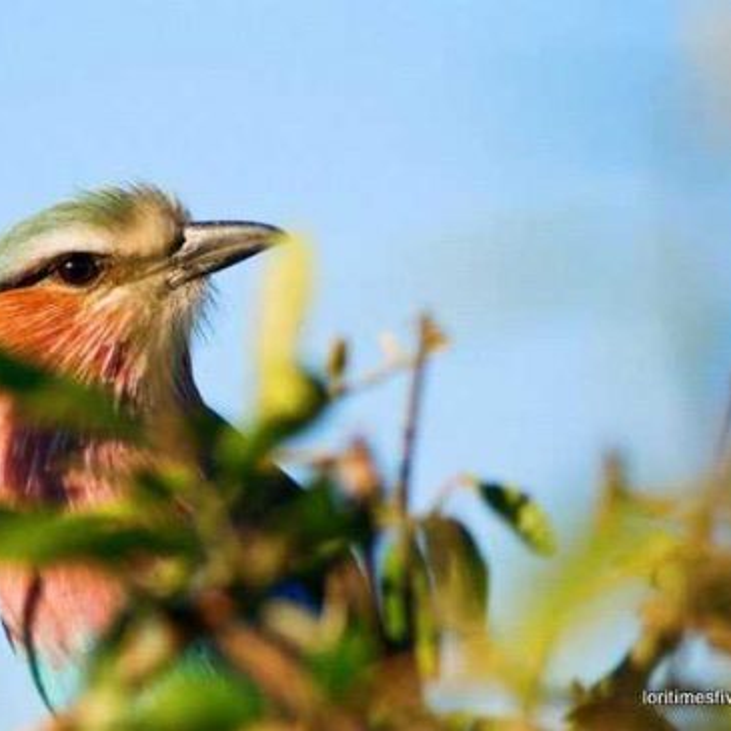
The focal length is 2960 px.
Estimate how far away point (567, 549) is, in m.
0.60
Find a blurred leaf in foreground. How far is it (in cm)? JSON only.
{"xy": [33, 535], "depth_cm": 60.2}
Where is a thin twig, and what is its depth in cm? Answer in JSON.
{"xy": [413, 413], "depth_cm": 65.5}
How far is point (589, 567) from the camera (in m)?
0.59
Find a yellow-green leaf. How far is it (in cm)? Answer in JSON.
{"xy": [283, 337], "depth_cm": 64.9}
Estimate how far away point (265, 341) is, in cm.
65.0
